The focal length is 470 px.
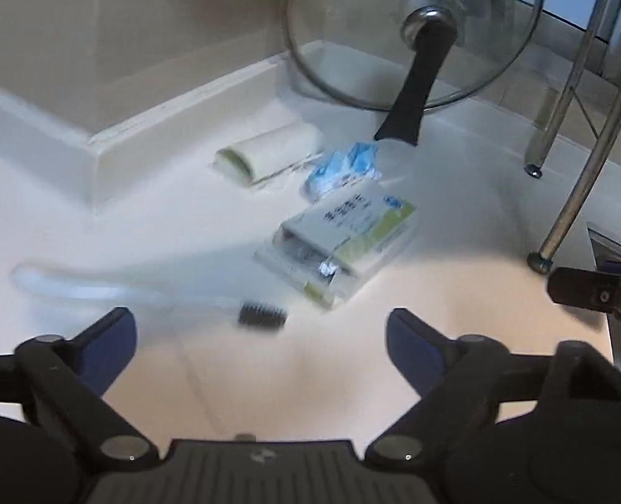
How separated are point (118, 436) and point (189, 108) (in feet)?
1.17

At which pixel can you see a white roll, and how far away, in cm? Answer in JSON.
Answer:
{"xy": [271, 153], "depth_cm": 40.9}

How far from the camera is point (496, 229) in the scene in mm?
461

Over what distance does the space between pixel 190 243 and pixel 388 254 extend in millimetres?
149

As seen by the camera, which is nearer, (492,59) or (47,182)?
(47,182)

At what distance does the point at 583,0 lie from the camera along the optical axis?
608 mm

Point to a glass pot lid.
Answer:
(415, 7)

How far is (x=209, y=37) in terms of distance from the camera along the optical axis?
1.231ft

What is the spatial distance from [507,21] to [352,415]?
0.58 metres

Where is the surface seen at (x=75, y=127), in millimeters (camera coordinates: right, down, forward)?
(-170, -88, 298)

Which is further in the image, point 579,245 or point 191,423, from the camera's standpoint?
point 579,245

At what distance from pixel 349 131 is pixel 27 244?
1.270 ft

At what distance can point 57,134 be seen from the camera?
0.976 feet

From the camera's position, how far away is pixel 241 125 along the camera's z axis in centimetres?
48.0

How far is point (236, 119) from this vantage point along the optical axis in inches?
18.66

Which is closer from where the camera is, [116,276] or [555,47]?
[116,276]

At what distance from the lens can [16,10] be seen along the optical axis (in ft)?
0.87

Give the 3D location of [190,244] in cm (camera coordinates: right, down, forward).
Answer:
(-8.6, -0.5, 32.8)

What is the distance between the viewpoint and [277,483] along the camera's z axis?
5.7cm

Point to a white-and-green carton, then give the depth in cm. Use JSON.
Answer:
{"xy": [340, 237], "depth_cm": 33.6}
